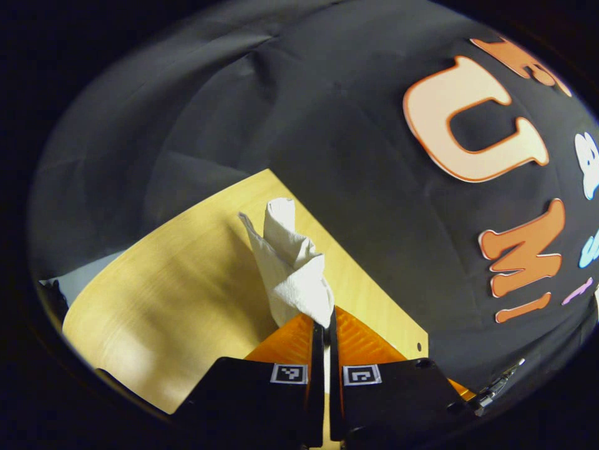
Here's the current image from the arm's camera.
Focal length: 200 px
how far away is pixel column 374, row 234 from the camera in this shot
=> 57.6 centimetres.
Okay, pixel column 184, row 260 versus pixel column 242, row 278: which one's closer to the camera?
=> Pixel column 184, row 260.
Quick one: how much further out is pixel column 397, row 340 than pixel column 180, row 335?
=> 37.1 centimetres.
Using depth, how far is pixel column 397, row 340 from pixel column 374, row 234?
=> 50.8 centimetres.
